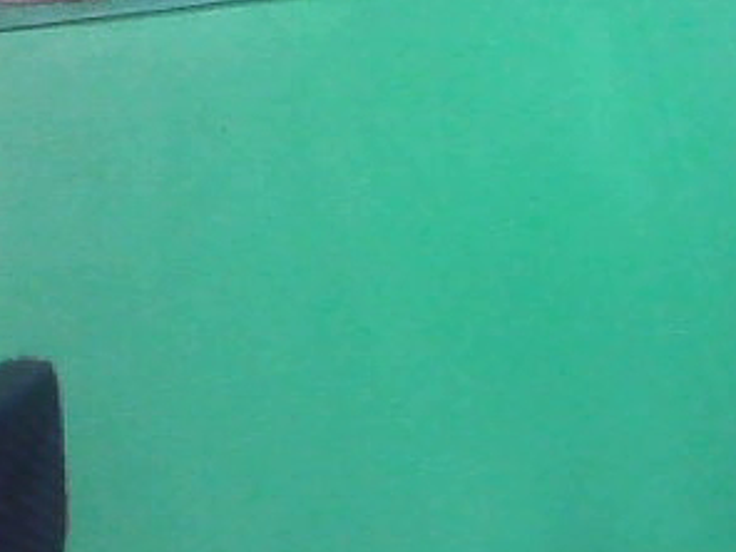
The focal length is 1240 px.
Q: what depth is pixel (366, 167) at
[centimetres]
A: 38.9
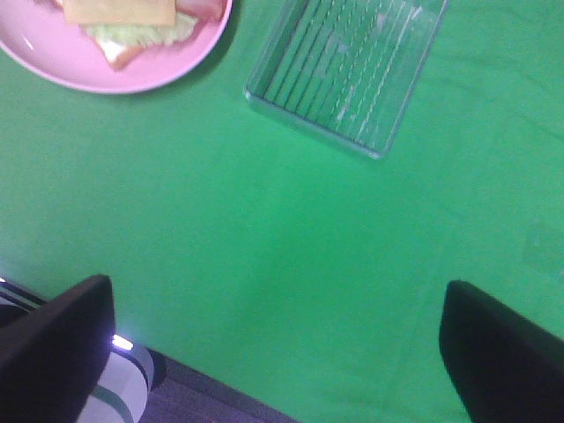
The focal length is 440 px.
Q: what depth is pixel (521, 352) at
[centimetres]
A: 8.8
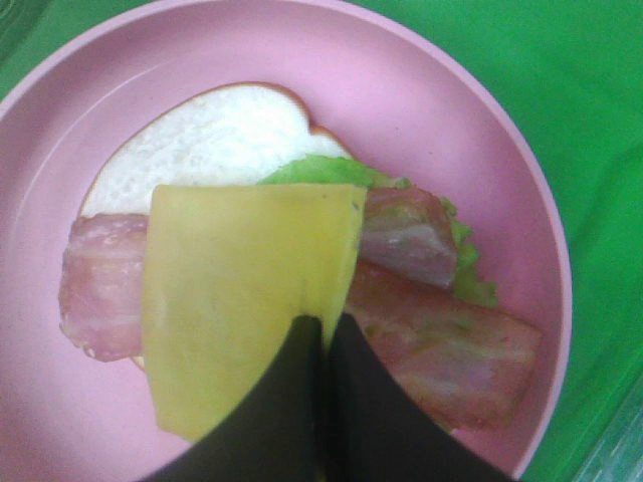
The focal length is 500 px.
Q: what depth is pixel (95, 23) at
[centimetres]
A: 18.3
